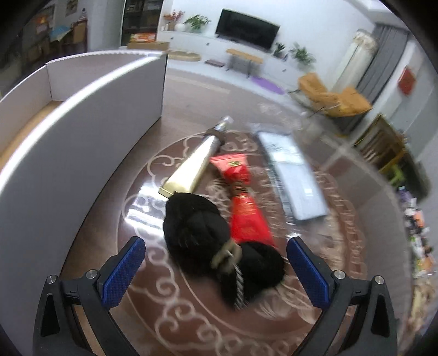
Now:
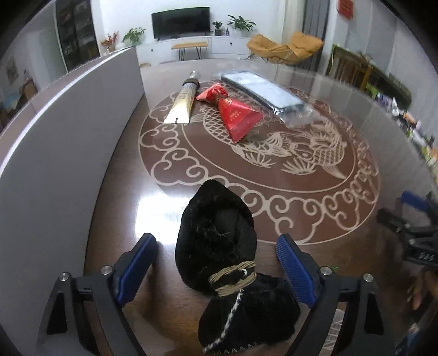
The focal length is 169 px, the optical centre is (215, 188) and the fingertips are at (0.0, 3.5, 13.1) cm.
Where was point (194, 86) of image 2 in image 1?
[217, 143]
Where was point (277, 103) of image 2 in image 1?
[300, 209]
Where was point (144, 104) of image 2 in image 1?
[153, 137]
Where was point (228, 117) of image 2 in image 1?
[239, 228]
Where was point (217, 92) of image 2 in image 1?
[239, 176]
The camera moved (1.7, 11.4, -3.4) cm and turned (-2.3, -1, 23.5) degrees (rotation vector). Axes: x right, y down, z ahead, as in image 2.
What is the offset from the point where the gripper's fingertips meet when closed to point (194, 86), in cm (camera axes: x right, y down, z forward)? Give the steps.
Match in image 1: (217, 143)
Lens distortion: too large to triangulate
Estimated depth ~ 25.9 cm
Right of the camera ~ -3.6 cm
Down from the camera ~ -18.2 cm
From the fingertips = (right, down, depth) - fingertips = (-3.6, -18.2, 25.9) - (0.0, 3.5, 13.1) = (-3.6, -21.7, 12.8) cm
Is that point where the fingertips would close? no
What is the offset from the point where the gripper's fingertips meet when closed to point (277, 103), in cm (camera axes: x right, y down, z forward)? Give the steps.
Match in image 1: (300, 209)
Lens distortion: too large to triangulate
Estimated depth ~ 23.9 cm
Right of the camera ~ 10.2 cm
Down from the camera ~ -14.1 cm
From the fingertips = (right, down, depth) - fingertips = (10.2, -14.1, 23.9) - (0.0, 3.5, 13.1) = (10.2, -17.6, 10.8) cm
Is that point where the fingertips would close? no
